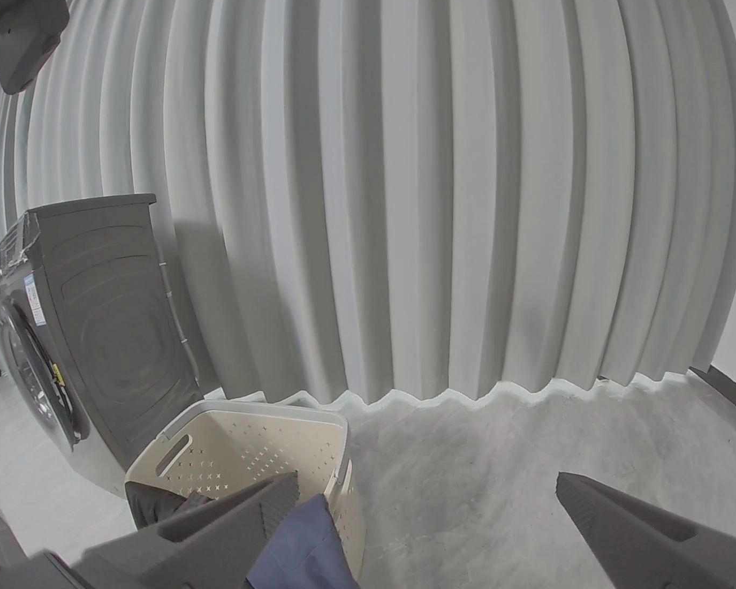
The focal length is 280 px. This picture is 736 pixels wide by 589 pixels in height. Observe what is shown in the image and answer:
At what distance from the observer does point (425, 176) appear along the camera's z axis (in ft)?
2.49

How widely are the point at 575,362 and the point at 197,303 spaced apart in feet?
4.76

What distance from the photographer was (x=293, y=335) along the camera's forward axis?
1.02m

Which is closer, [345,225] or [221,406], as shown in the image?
[221,406]

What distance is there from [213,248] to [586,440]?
1.44 meters

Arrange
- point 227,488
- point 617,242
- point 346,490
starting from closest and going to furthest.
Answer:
1. point 346,490
2. point 227,488
3. point 617,242

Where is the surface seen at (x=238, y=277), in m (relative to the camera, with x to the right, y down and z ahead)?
(-0.432, -0.063, 0.918)

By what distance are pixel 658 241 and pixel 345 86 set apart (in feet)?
3.67

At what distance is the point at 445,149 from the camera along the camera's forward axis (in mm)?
752

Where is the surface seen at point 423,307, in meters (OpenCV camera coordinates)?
(0.174, 0.040, 0.867)

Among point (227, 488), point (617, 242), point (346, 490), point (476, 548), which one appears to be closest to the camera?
point (346, 490)

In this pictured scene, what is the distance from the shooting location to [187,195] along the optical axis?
89.5 centimetres

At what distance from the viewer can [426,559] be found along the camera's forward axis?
430 mm

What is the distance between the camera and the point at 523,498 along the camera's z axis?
1.713ft

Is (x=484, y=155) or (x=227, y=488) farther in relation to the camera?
(x=484, y=155)

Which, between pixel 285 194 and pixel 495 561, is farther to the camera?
pixel 285 194

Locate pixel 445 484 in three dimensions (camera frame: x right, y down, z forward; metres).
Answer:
(0.194, 0.510, 0.622)

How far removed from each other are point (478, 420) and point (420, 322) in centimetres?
40.6

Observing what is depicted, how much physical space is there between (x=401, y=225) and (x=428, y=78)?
1.423ft

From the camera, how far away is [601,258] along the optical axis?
732 mm

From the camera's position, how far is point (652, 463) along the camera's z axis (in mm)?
464

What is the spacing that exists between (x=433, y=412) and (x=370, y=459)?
302 millimetres

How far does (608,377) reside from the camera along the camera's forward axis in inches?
33.18
